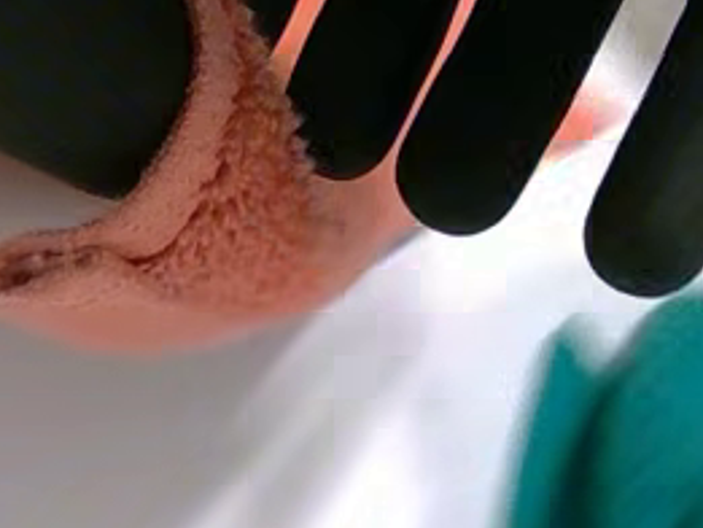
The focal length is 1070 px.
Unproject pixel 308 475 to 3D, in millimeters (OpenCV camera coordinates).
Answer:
(-9, 46, 231)

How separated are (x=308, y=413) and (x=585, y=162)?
0.258 meters

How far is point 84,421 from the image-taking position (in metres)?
0.197

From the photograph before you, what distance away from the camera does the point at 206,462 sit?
0.213 metres

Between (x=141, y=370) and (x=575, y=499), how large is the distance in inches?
4.92

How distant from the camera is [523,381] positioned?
31.7 cm

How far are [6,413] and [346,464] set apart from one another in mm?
84

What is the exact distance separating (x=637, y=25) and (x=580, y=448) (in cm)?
36.2

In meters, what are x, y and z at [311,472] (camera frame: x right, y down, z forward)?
(-0.009, 0.045, 0.232)

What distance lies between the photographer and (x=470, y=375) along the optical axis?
0.978ft

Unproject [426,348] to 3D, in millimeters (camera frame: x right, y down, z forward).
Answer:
(20, 23, 291)

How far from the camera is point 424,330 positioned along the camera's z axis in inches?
11.60

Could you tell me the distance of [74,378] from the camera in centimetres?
20.1

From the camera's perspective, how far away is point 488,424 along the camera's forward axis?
0.292 metres

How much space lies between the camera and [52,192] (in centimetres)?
22.1

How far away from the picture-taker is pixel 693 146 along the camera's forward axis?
0.127 meters
